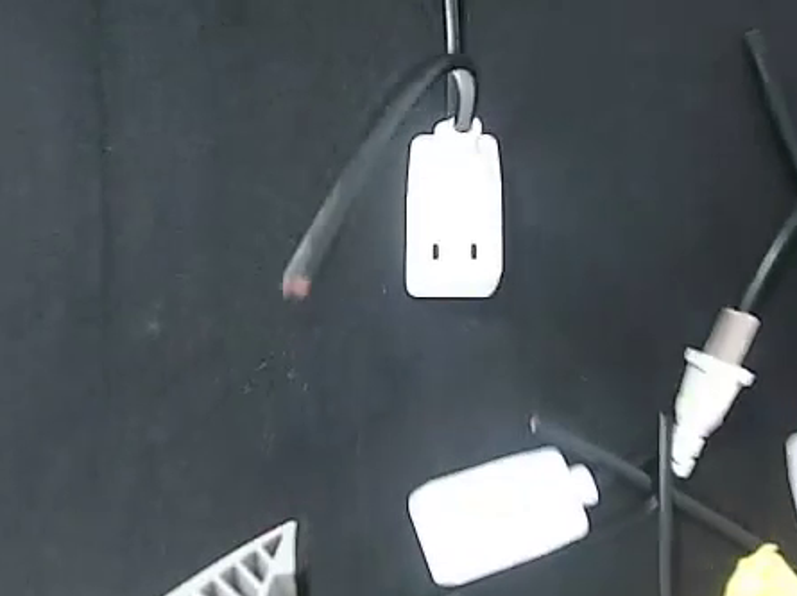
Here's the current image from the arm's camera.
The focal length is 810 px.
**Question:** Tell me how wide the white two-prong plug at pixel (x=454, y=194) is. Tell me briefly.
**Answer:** Close to 2.8cm.

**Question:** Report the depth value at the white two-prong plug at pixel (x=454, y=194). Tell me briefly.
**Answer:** Depth: 24.1cm.

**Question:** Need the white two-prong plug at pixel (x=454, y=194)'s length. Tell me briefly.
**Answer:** Estimated 5.1cm.

